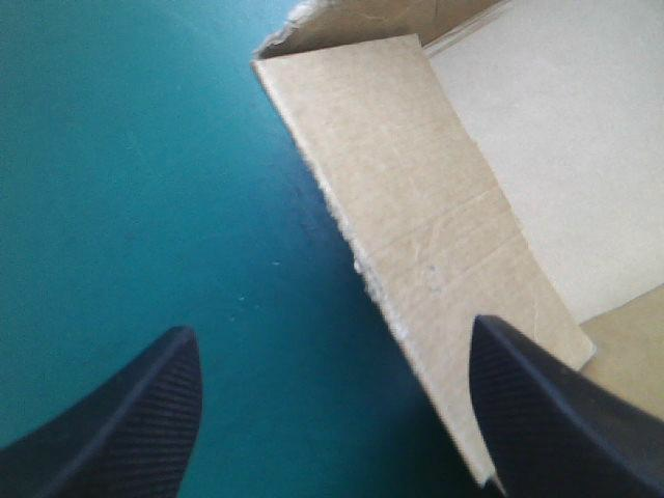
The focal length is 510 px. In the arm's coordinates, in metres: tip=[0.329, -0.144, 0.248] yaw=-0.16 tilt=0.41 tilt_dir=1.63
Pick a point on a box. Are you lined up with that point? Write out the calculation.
Box: at (478, 137)
Where the gripper would land: (359, 290)
Error right in the image ≈ 0.067 m
Error up in the image ≈ 0.082 m
Image right, in the arm's axes = (cos(yaw), sin(yaw)) = (cos(-0.16), sin(-0.16)) = (0.987, -0.159)
Image up, in the arm's axes = (-sin(yaw), cos(yaw)) = (0.159, 0.987)
Move = error right × image right + error up × image up = 0.067 × (0.987, -0.159) + 0.082 × (0.159, 0.987) = (0.079, 0.070) m
Goal = tip + move = (0.329, -0.144) + (0.079, 0.070) = (0.408, -0.074) m
Length of the move = √(0.079² + 0.070²) = 0.106 m
Lined up (within 0.02 m)? 0.106 ≥ 0.02, so no
